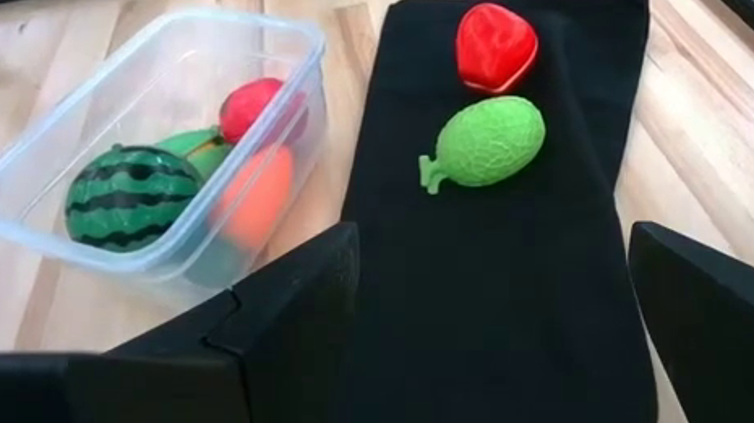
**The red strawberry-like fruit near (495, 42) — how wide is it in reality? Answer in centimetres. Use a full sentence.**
The width across the red strawberry-like fruit near (495, 42) works out to 6 cm.

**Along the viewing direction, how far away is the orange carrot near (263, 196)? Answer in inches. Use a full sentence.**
In this image, the depth of the orange carrot near (263, 196) is roughly 11 in.

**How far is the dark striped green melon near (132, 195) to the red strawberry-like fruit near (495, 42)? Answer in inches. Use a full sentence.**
In the real scene, the dark striped green melon near (132, 195) and the red strawberry-like fruit near (495, 42) are separated by 9 in, point to point.

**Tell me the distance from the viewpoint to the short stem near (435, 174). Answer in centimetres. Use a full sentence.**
The short stem near (435, 174) lies at roughly 32 cm from the camera.

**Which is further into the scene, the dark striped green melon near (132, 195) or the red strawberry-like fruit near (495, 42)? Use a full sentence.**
In this photo, of the dark striped green melon near (132, 195) and the red strawberry-like fruit near (495, 42), the more distant one is the red strawberry-like fruit.

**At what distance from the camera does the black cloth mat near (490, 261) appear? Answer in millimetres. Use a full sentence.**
The black cloth mat near (490, 261) lies at roughly 288 mm from the camera.

